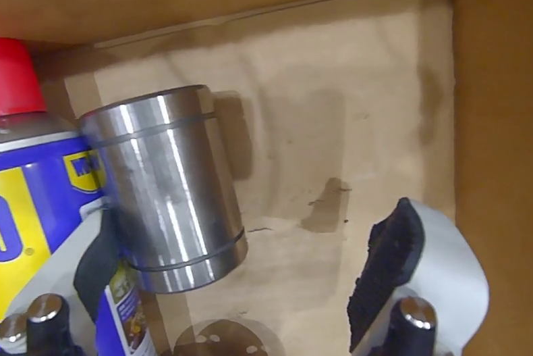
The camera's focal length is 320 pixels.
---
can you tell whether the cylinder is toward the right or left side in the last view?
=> left
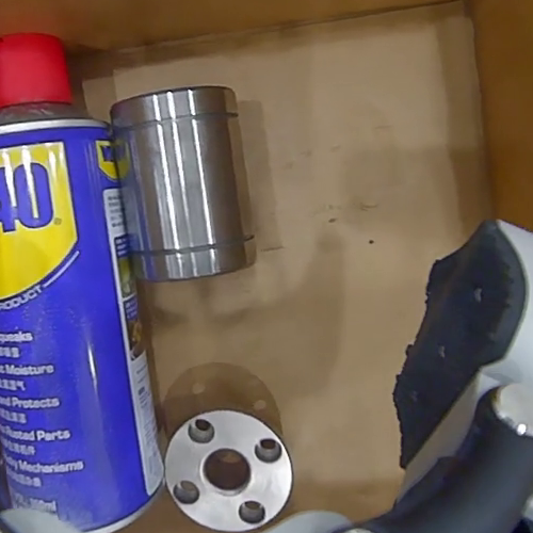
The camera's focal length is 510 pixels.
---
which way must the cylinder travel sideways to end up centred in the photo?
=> right
